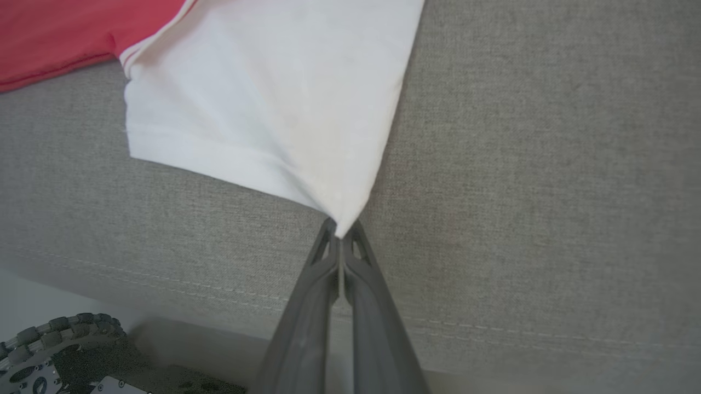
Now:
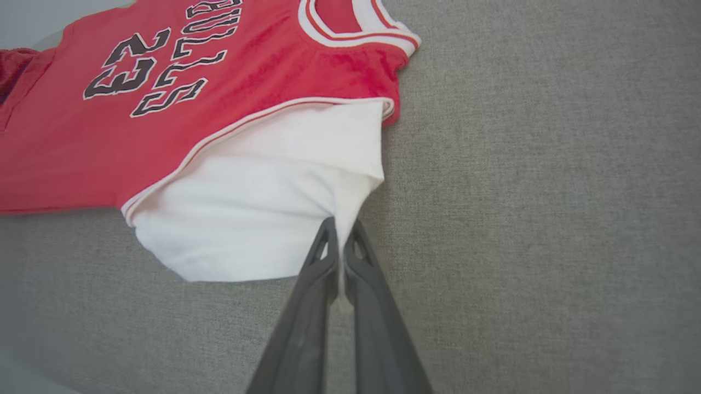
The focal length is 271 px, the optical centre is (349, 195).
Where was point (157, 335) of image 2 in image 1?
[139, 193]
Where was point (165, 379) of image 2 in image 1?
[148, 243]
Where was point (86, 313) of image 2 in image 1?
[56, 177]
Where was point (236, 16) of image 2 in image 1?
out of view
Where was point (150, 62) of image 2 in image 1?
out of view
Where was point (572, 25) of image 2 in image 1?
out of view
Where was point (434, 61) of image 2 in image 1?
out of view
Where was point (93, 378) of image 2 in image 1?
[63, 249]
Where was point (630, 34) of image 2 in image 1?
out of view
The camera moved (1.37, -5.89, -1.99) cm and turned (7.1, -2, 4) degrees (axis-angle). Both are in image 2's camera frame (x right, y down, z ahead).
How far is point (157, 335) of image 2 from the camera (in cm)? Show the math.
Match in image 1: (139, 193)
Lens distortion: small
Corrected for the turn = (139, 193) rotated by (-7.1, 2, -4) degrees = (153, 240)
Shift in y = 240 - 335 = -95 px
Pixels from centre = 240 - 195 = 45 px
Depth = (focal length × move down - pixels from centre × move ahead) / shift = (271 × (-5.89) - 45 × (-1.99)) / (-95) = (-1596.19 - (-89.55)) / (-95) = -1506.64 / (-95) = 15.9 cm
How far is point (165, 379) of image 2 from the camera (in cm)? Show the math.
Match in image 1: (148, 243)
Lens distortion: too large to triangulate
Estimated depth ≈ 15.0 cm
